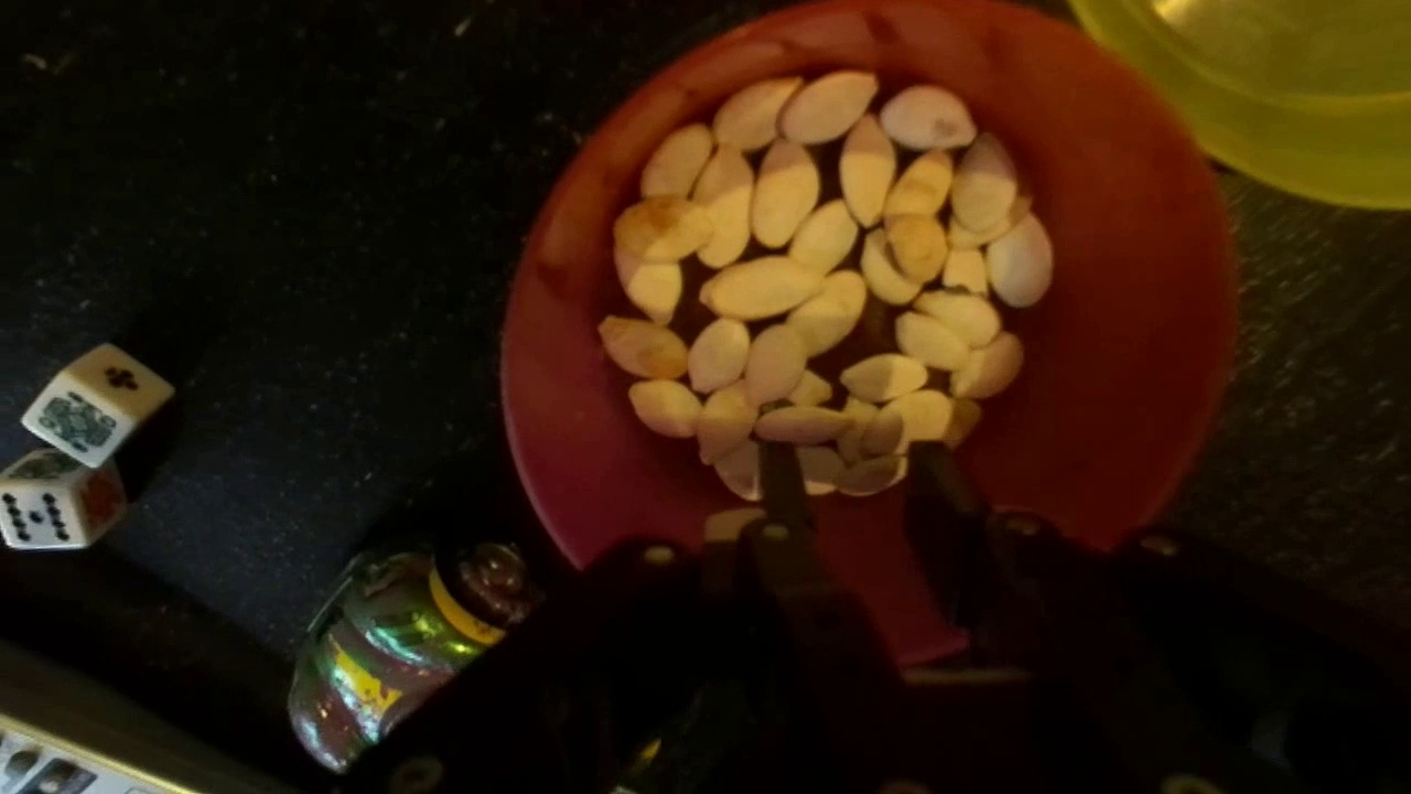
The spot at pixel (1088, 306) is 1.9cm above the table.
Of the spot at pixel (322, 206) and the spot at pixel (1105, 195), the spot at pixel (322, 206) is lower.
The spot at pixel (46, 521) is 1.7cm above the table.
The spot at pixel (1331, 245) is 0.0cm above the table.
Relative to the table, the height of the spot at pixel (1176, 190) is 3.5cm.
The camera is 16.1cm above the table.
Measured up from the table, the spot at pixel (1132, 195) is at 2.8cm.
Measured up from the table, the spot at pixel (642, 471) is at 2.2cm.
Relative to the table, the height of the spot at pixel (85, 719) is 1.7cm.
